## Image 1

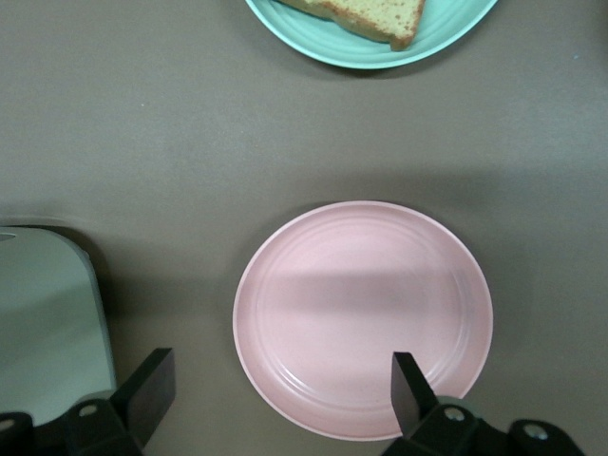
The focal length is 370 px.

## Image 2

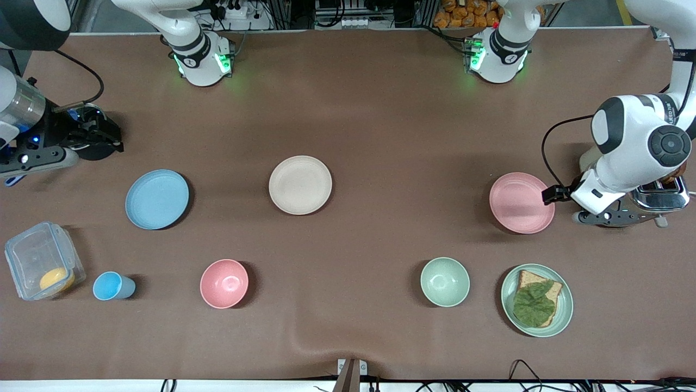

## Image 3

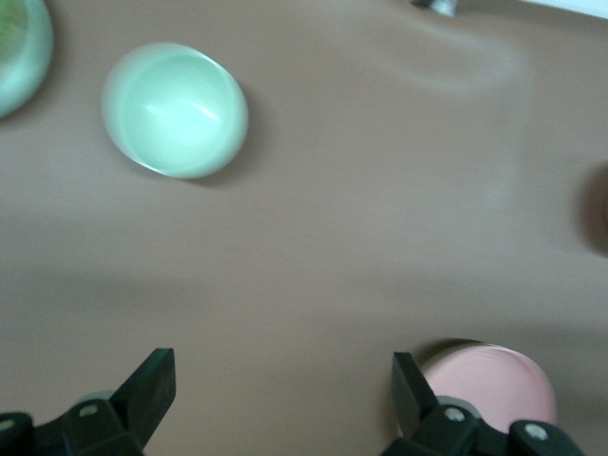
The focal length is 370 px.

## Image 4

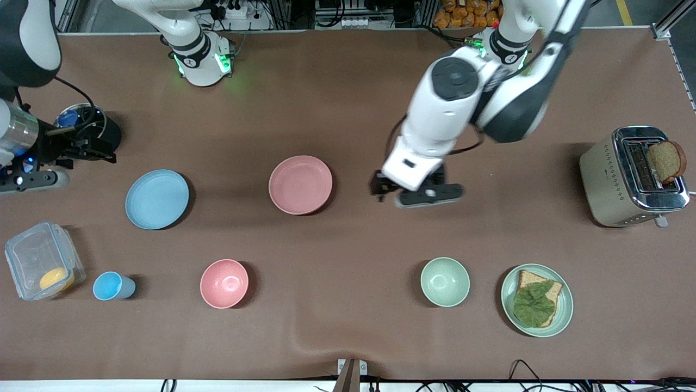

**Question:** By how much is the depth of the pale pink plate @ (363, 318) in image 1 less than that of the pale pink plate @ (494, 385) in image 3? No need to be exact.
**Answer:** 163mm

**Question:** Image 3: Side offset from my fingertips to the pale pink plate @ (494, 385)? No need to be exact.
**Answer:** 250mm to the right

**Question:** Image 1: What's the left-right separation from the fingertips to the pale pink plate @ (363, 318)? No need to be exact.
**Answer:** 57mm to the right

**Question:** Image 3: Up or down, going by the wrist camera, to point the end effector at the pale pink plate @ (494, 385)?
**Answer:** down

